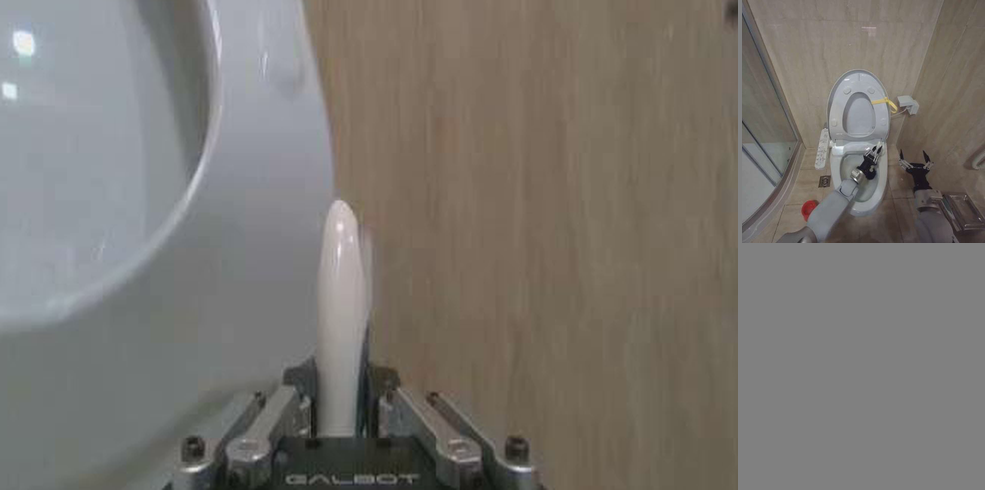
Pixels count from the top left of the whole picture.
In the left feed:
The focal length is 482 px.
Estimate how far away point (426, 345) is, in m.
0.66
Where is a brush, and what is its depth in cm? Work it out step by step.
Position in the image: (342, 313)
Edge pixels: (318, 319), (368, 320)
Span in pixels = sqrt((368 - 318)^2 + (320 - 319)^2) = 50 px
Physical span: about 2.1 cm
Depth = focal length * physical span / span in pixels = 482 * 2.1 / 50 = 20.2 cm
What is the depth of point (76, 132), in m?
0.30
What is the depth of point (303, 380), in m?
0.18
